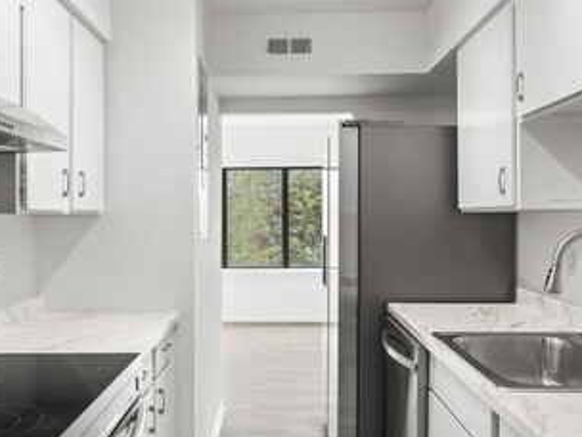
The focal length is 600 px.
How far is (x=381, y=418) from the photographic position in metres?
3.07

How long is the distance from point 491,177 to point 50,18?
185 cm

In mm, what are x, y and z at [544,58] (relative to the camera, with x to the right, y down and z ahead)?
(858, -544, 2061)

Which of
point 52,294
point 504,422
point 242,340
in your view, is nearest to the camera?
point 504,422

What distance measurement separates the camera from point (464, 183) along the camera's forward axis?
2867mm

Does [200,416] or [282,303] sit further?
[282,303]

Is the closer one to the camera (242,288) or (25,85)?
(25,85)

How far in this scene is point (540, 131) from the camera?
2299mm

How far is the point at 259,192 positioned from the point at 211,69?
3604mm

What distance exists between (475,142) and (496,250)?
61cm

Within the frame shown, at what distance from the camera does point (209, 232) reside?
3.51m

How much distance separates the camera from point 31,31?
1974 mm

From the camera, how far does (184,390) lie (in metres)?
2.80

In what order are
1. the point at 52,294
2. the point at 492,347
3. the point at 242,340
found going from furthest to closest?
the point at 242,340 → the point at 52,294 → the point at 492,347

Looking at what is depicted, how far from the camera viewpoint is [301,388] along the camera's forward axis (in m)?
4.66

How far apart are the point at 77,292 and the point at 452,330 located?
1.67 m

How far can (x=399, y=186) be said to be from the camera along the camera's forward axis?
3030 mm

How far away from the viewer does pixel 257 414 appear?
4.03m

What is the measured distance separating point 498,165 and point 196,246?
1.39 meters

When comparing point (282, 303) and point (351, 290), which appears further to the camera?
point (282, 303)

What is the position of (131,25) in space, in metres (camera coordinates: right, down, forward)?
(-0.76, -0.91, 2.78)

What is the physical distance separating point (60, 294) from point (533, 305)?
2.19m

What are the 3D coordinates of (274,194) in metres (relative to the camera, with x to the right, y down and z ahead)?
(-0.20, -0.29, 7.12)
